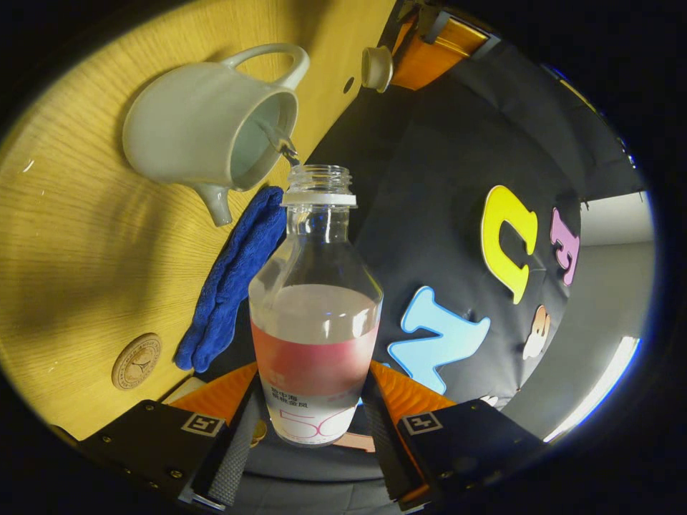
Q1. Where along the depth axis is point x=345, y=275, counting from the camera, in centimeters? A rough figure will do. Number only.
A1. 8

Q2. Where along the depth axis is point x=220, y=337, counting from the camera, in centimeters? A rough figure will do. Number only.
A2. 30

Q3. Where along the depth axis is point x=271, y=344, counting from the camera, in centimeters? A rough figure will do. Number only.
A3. 8

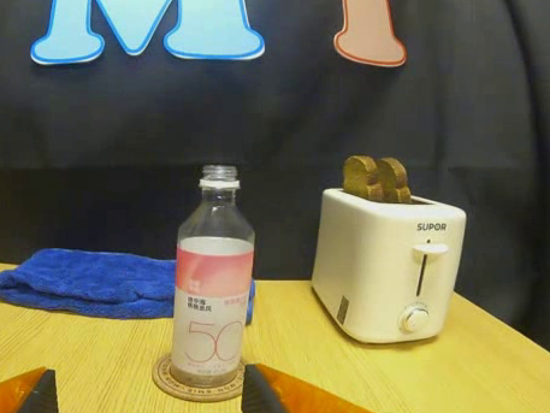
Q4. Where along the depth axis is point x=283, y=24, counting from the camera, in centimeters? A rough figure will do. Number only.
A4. 57

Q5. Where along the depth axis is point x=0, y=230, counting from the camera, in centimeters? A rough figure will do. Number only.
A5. 50

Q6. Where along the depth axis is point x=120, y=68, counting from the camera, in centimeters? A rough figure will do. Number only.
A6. 50

